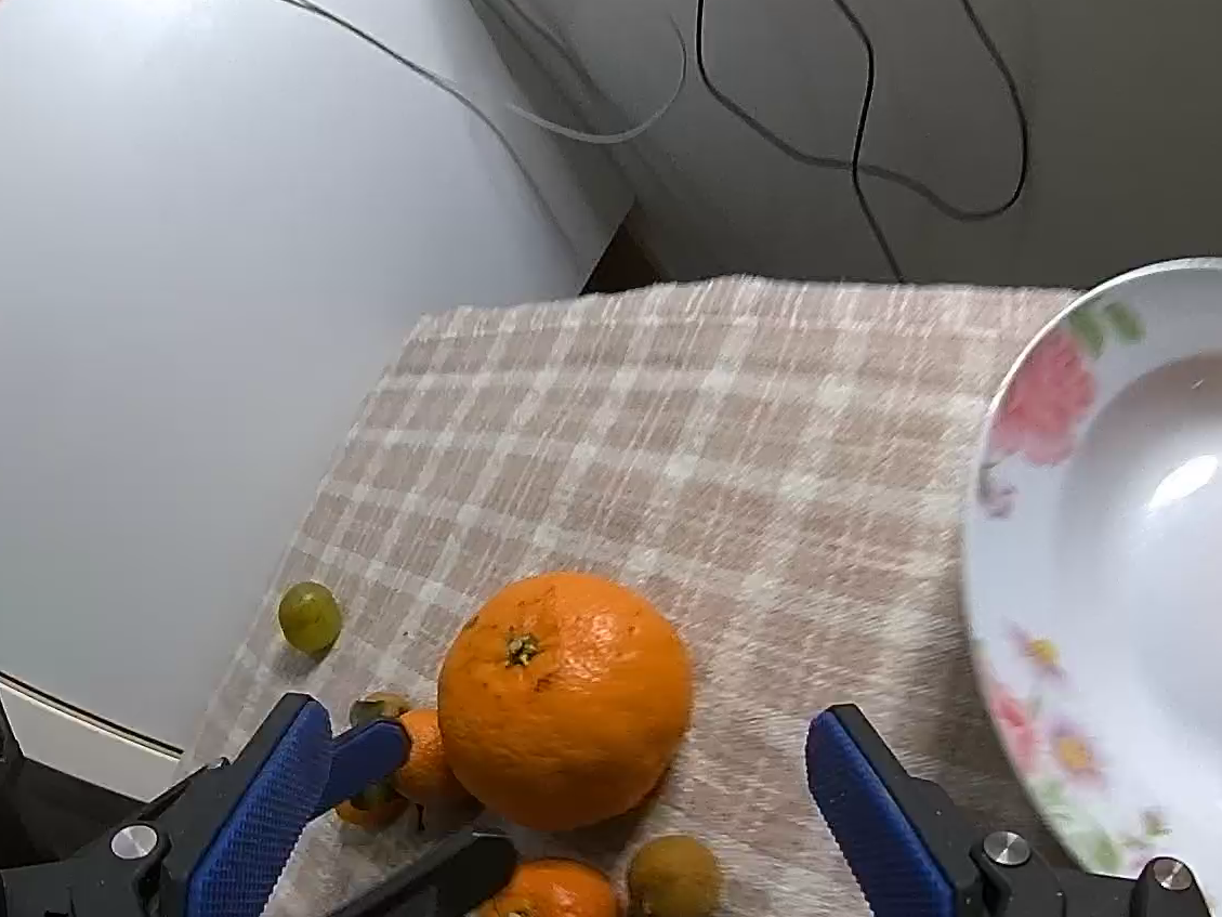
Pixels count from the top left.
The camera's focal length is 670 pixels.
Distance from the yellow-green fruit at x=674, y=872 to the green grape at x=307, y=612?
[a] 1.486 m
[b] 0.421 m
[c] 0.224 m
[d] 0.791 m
c
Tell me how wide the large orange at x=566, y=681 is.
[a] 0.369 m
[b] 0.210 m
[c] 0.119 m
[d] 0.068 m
d
